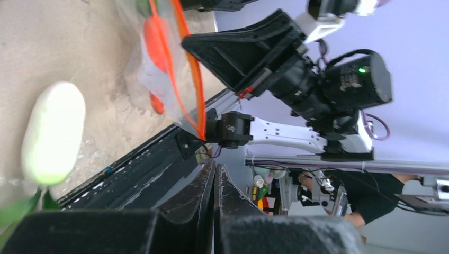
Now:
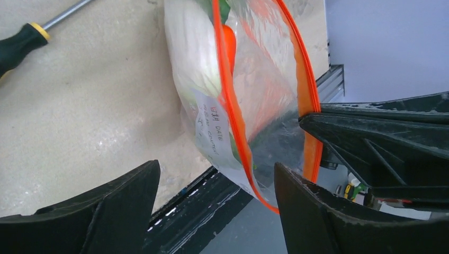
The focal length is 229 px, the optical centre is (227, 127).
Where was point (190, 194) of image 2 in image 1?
[117, 171]
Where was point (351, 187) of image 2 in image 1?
[257, 188]
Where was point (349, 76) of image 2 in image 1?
hidden
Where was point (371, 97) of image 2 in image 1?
[259, 108]
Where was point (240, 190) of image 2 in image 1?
[163, 173]
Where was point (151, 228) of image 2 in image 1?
[77, 199]
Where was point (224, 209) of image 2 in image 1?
[149, 191]
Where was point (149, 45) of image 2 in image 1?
[81, 32]
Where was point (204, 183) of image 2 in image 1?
[130, 163]
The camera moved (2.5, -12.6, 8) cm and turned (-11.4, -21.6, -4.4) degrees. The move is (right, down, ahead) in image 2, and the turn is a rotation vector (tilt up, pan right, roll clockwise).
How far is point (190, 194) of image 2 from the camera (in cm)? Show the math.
Same point in image 1: (117, 171)
Lens distortion: small
Corrected for the turn = (117, 171) rotated by (11.4, 21.6, 4.4) degrees = (211, 118)
Shift in y = 118 − 194 = -76 px
Pixels from centre = 118 − 127 = -9 px
Depth = (focal length × move down − pixels from centre × move ahead) / shift = (229 × (-12.6) − (-9) × 8) / (-76) = (-2885.4 − (-72)) / (-76) = -2813.4 / (-76) = 37.0 cm
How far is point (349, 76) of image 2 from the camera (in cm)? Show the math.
Same point in image 1: hidden, so can't triangulate
Depth ≈ 65.5 cm
